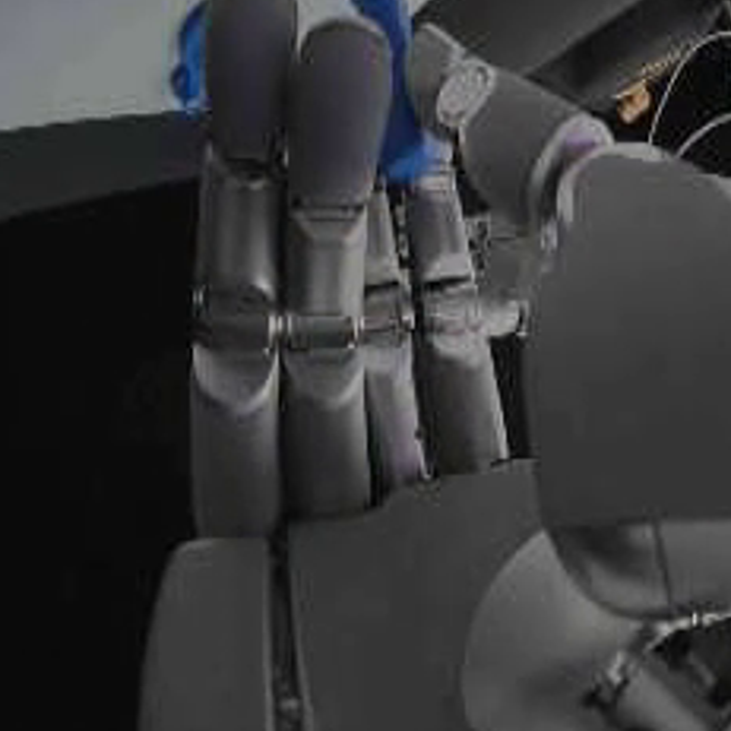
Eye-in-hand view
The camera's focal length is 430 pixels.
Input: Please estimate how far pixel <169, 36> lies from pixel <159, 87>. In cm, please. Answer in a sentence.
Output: The 3D distance between pixel <169, 36> and pixel <159, 87> comes to 4.2 cm.
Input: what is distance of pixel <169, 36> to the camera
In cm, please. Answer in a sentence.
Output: From the lens, pixel <169, 36> is about 20.0 cm away.
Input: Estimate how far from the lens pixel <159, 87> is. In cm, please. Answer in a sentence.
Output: The z-distance from the camera to pixel <159, 87> is 23.6 cm.
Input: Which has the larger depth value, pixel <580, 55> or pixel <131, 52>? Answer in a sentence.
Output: Checking pixel <580, 55> against pixel <131, 52>, the farther from the camera turns out to be pixel <580, 55>.
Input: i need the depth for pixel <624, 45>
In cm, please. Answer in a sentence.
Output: The estimated depth of pixel <624, 45> from the camera is 101.3 cm.
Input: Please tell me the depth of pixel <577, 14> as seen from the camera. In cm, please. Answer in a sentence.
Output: The distance between the lens and pixel <577, 14> is 41.5 cm.
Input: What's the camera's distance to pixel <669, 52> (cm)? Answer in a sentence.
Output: In camera coordinates, pixel <669, 52> has a depth of 99.1 cm.
